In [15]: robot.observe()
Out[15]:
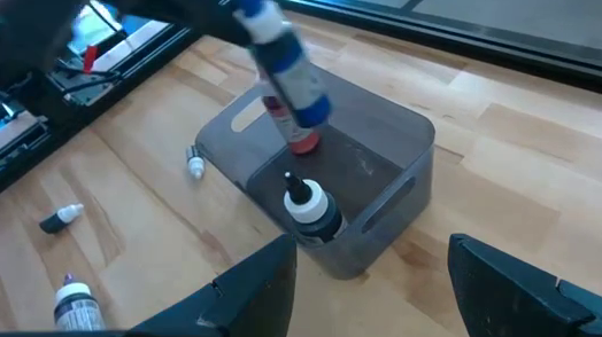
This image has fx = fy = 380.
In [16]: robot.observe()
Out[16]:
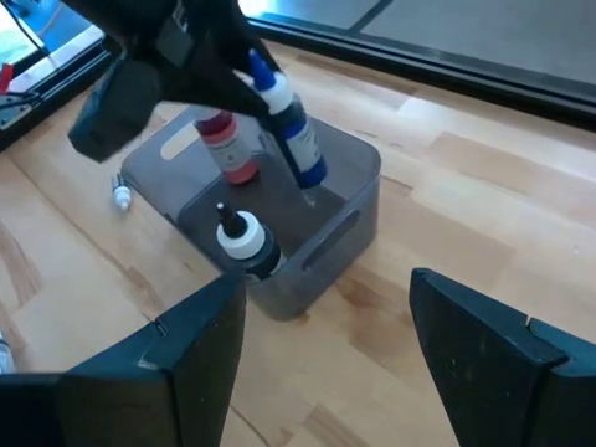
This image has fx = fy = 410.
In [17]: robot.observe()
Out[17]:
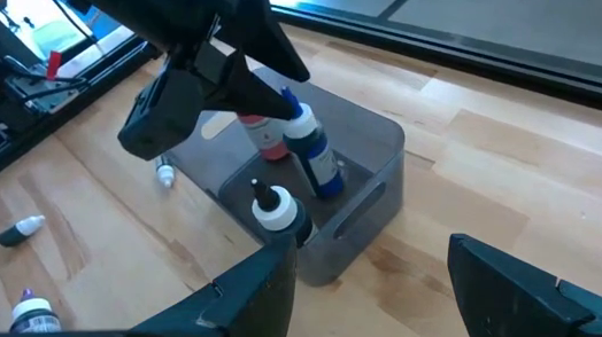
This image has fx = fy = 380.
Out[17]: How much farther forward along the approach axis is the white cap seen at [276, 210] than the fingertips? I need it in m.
0.129 meters
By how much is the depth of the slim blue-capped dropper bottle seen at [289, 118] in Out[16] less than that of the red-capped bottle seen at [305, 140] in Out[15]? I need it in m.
0.115 meters
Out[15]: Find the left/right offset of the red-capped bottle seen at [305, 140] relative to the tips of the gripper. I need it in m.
left: 0.054 meters
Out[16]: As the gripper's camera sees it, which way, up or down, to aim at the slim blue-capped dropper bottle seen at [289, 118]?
up
